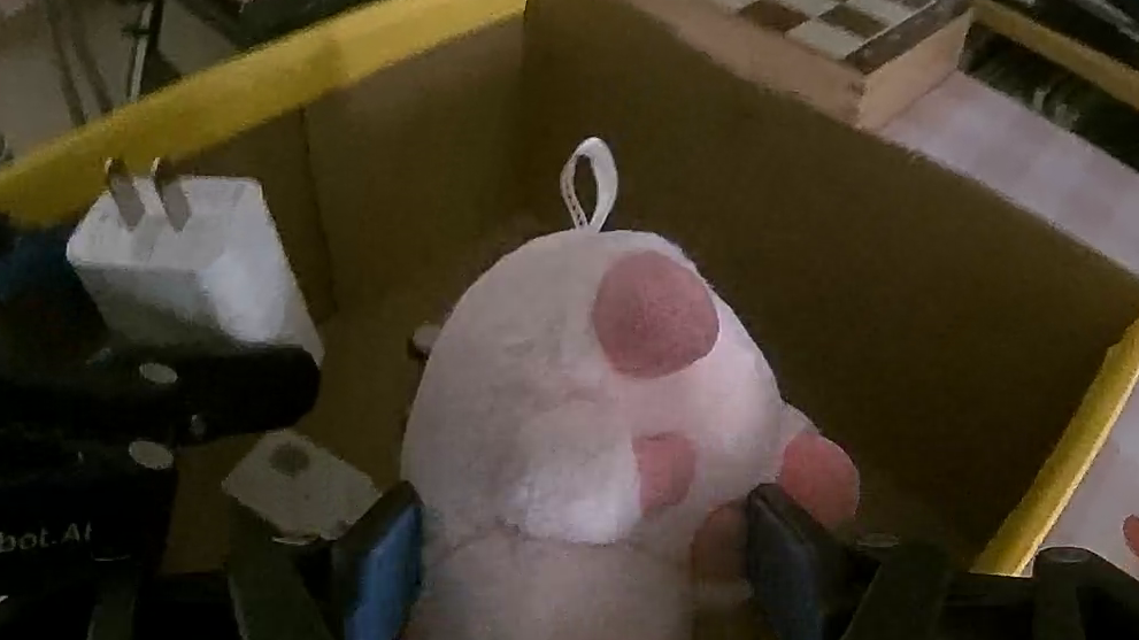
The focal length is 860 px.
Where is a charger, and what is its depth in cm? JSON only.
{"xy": [191, 268], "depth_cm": 15.0}
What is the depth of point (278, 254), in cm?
17.1
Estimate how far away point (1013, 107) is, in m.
0.46
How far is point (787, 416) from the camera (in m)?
0.14
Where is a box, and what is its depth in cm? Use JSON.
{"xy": [845, 175], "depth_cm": 22.7}
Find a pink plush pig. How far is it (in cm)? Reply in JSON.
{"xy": [602, 361], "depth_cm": 12.2}
